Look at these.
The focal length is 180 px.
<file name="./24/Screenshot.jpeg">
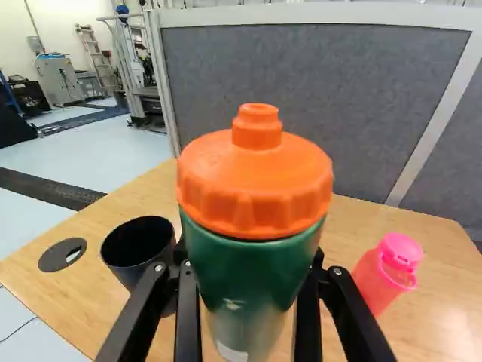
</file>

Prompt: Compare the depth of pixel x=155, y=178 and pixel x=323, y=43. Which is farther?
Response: Farther: pixel x=155, y=178

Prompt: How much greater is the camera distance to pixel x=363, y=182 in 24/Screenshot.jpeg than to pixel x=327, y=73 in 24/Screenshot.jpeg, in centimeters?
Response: It's 11.9 cm deeper.

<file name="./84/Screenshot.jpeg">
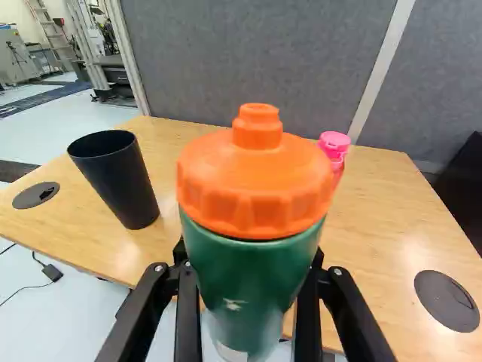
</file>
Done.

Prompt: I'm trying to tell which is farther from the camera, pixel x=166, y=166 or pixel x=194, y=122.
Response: Pixel x=194, y=122 is the more distant one.

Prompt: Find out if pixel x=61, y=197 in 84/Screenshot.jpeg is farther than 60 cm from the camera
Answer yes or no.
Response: No

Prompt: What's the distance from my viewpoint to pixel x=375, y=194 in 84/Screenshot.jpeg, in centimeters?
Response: Its depth is about 45.1 cm.

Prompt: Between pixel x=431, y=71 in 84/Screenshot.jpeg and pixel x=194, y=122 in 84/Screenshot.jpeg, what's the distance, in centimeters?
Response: That's roughly 79.3 cm.

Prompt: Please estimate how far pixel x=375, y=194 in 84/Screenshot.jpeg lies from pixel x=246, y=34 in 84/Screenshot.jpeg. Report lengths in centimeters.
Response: It comes to 59.8 cm.

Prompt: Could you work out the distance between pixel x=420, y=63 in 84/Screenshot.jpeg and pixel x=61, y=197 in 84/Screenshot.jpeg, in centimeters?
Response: My estimate is 99.7 cm.

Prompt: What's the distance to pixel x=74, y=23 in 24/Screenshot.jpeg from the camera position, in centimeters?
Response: I'd say 420.8 cm.

